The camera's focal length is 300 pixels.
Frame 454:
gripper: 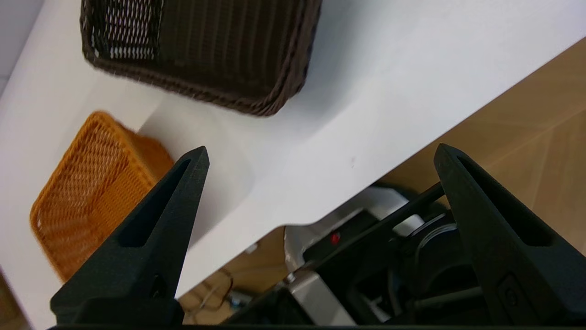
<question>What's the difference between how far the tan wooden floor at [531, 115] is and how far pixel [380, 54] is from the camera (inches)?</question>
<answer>17.4 inches</answer>
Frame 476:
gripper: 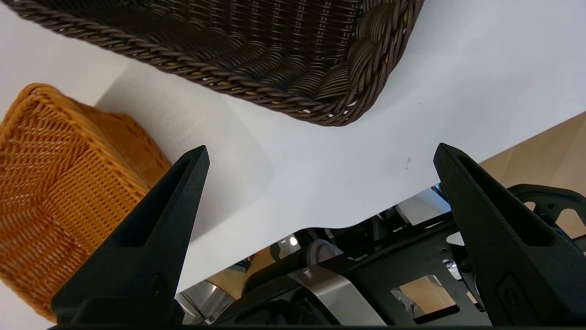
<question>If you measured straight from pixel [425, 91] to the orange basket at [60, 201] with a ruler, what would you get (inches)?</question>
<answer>19.7 inches</answer>
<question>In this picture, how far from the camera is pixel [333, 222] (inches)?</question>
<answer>13.1 inches</answer>
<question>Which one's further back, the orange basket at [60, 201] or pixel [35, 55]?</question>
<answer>the orange basket at [60, 201]</answer>
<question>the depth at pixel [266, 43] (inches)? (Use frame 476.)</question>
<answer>11.0 inches</answer>
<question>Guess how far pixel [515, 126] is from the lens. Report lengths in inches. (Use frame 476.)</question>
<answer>10.2 inches</answer>
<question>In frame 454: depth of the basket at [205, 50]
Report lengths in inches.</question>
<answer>15.9 inches</answer>
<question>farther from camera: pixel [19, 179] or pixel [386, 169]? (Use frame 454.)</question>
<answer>pixel [19, 179]</answer>
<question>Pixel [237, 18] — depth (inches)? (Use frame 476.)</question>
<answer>11.0 inches</answer>
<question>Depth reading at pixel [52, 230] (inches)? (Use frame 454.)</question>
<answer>19.6 inches</answer>
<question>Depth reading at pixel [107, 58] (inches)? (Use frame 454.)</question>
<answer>14.2 inches</answer>
